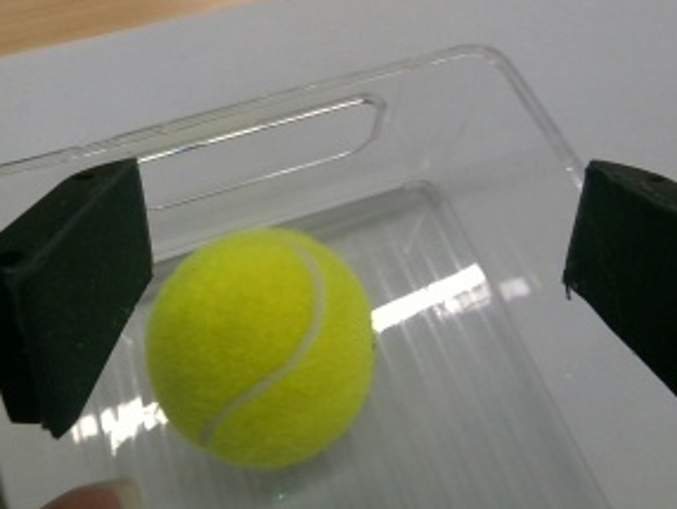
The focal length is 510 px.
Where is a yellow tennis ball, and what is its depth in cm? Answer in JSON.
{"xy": [261, 346], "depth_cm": 12.2}
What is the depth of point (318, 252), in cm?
14.1
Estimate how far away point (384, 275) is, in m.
0.199
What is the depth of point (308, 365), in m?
0.123
